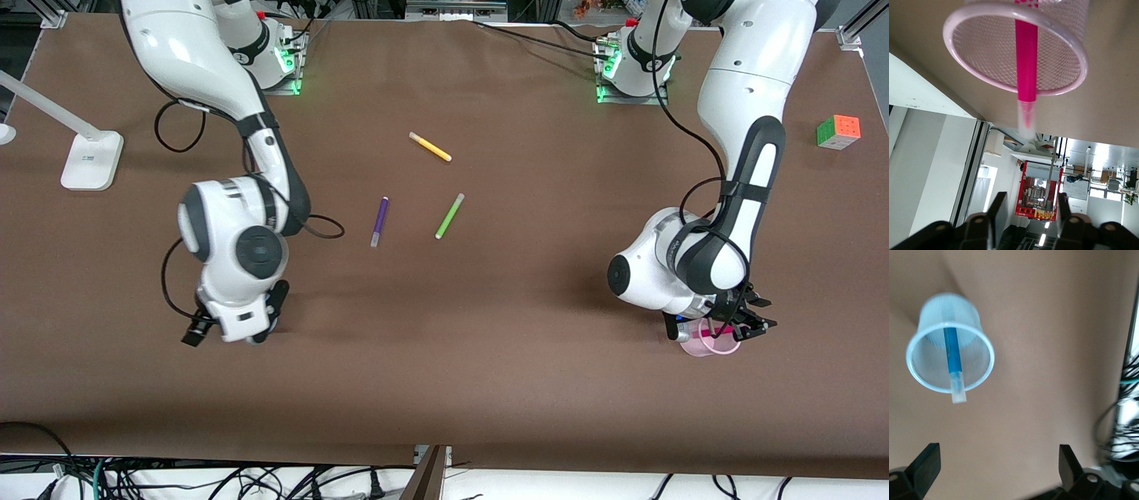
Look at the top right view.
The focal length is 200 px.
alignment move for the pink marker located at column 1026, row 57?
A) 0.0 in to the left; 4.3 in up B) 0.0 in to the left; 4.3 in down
A
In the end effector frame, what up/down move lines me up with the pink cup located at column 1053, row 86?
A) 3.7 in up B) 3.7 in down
A
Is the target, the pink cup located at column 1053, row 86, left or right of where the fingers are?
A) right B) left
A
